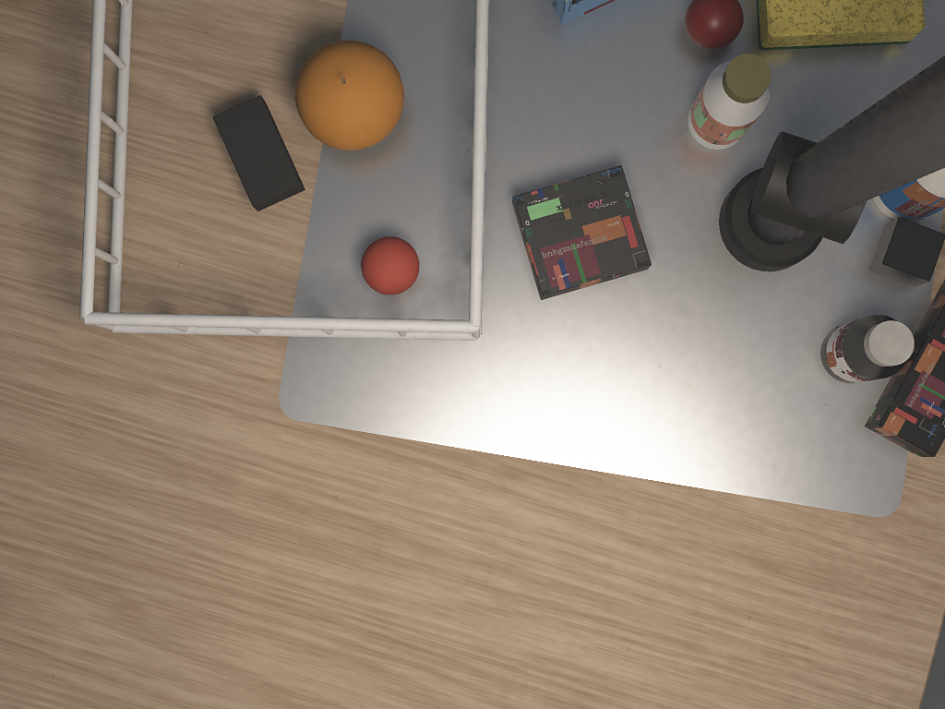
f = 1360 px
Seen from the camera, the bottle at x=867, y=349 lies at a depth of 36.0 inches.
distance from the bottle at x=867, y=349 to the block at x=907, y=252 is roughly 4.2 inches
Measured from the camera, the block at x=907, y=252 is 38.5 inches away.
